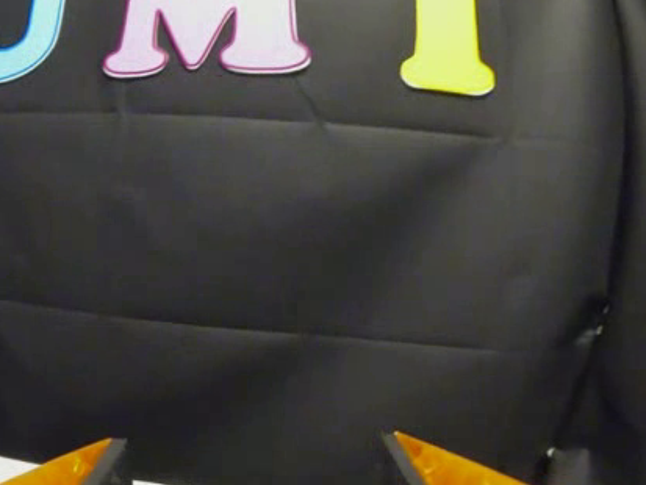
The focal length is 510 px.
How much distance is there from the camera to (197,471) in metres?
0.730

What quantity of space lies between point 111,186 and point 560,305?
706 millimetres

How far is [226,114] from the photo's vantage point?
703 mm

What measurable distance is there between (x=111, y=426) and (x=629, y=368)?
82.4cm

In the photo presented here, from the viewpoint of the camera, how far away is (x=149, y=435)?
2.378ft

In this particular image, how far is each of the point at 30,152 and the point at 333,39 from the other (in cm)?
51.1

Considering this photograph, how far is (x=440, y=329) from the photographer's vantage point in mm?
723

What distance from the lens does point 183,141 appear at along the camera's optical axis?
0.704 meters

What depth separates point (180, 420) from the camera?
725 millimetres

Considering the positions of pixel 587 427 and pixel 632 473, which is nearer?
pixel 632 473

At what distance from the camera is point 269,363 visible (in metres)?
0.725

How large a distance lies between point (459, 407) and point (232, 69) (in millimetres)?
671

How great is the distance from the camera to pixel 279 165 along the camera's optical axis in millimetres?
704

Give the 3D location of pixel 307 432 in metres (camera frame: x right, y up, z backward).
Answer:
(-0.017, -0.330, -0.730)

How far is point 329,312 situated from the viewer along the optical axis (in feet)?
2.368

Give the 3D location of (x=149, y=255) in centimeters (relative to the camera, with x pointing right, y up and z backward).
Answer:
(-25.0, -2.3, -71.1)

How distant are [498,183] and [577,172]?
13.6cm

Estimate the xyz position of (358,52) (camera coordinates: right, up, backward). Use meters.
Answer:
(0.058, 0.315, -0.698)

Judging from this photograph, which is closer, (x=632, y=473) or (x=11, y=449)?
(x=632, y=473)

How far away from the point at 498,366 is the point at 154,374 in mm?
519
